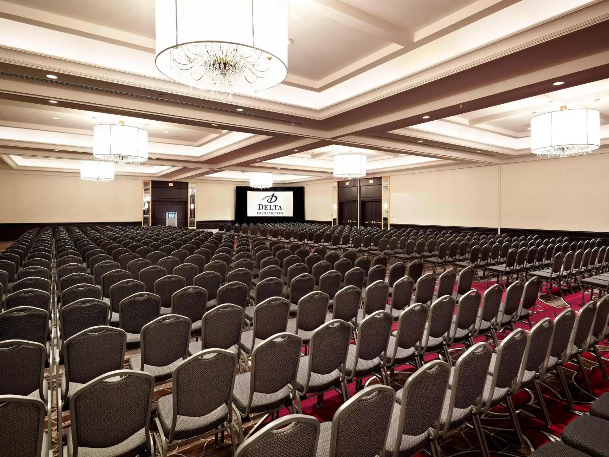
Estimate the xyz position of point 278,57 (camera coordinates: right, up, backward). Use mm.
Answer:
(-245, 1656, -3641)

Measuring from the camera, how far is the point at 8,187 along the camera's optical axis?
19.9 metres

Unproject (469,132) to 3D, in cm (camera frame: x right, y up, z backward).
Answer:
(509, 296, -1149)

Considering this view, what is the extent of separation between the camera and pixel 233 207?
1045 inches

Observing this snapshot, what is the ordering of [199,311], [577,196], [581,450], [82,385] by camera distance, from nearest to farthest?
[581,450] → [82,385] → [199,311] → [577,196]

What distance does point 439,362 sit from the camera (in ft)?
6.92

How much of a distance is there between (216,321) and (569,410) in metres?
3.29

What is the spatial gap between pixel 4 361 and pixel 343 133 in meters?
8.51

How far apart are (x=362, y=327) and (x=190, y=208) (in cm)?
2287

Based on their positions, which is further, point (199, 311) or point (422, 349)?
point (199, 311)

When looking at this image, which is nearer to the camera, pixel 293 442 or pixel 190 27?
pixel 293 442

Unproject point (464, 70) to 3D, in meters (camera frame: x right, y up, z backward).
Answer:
(2.38, 2.34, -5.52)

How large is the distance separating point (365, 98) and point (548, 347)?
5597 mm

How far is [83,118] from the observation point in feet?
35.8

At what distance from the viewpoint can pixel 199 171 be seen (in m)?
19.1

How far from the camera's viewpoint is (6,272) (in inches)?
210

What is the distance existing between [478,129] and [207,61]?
10.0 metres

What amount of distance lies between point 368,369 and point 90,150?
44.9 ft

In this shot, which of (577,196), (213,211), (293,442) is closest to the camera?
(293,442)

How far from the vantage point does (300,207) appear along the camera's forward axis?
27719 millimetres

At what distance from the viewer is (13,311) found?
326 cm

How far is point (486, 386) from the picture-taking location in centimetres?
291

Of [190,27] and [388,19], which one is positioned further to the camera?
[388,19]
